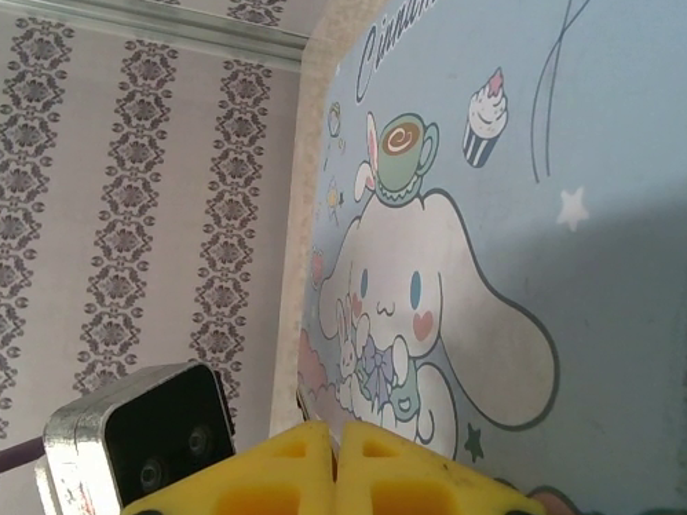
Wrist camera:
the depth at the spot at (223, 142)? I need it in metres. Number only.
0.749
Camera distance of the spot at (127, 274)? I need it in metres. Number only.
0.690
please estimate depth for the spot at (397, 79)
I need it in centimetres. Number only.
13.5
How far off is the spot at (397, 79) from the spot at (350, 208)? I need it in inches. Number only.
1.6
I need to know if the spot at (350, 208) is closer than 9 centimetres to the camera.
No
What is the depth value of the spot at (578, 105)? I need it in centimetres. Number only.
7.2
